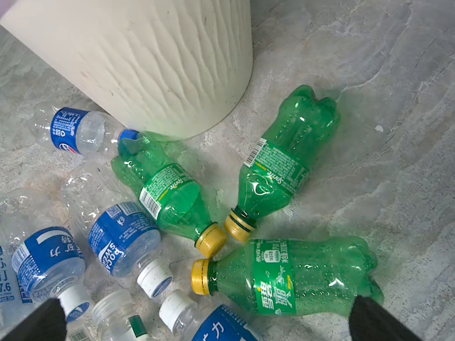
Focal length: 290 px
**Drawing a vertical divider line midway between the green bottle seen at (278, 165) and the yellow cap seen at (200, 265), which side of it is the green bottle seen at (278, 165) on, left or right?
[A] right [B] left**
A

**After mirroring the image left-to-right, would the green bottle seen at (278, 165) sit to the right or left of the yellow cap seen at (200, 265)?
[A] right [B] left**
B

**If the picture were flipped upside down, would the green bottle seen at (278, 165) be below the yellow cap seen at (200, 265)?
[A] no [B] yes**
B

